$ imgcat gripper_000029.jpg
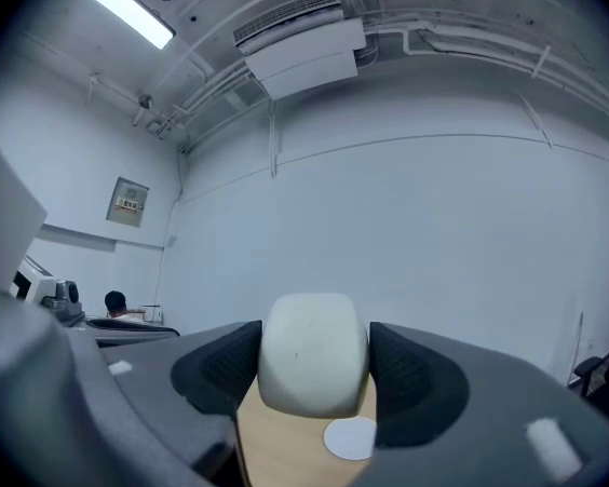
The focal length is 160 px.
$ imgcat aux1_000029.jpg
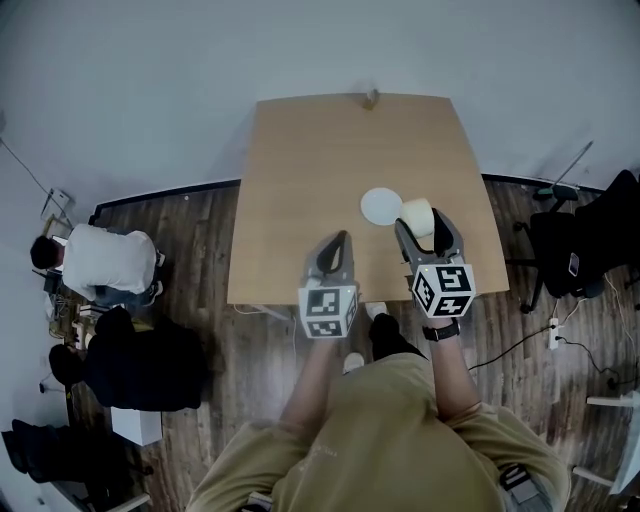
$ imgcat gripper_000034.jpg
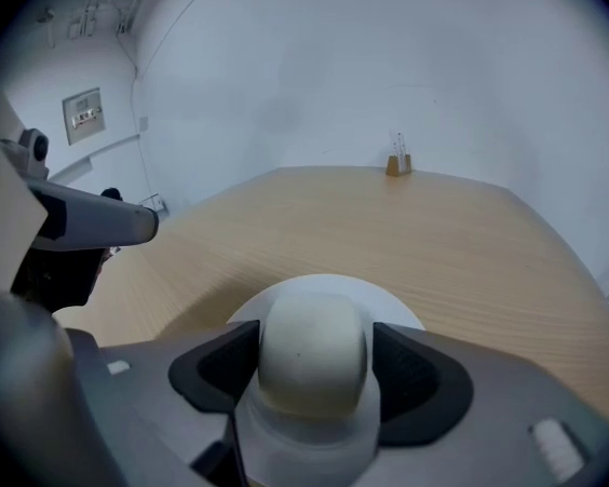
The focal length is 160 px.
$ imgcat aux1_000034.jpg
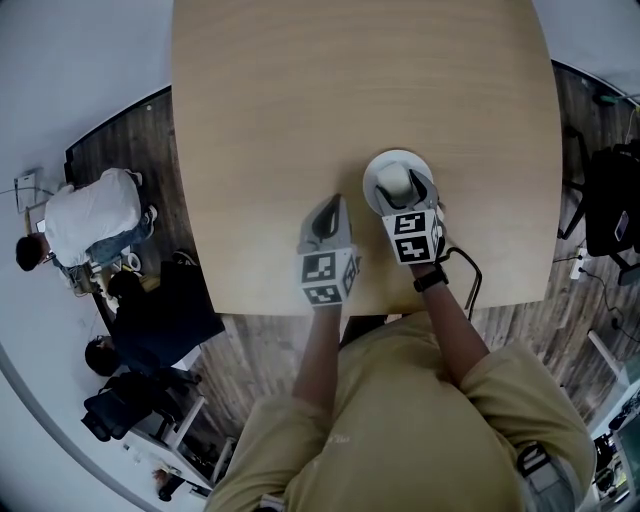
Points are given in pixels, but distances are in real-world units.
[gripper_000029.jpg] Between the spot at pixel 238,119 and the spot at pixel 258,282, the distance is 1.8 metres.
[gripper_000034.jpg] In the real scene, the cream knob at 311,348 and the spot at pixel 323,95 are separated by 0.7 metres, point to point.
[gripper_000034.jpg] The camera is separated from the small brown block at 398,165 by 0.4 metres.
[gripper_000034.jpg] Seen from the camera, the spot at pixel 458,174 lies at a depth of 0.4 metres.
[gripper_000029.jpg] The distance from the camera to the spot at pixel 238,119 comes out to 1.5 metres.
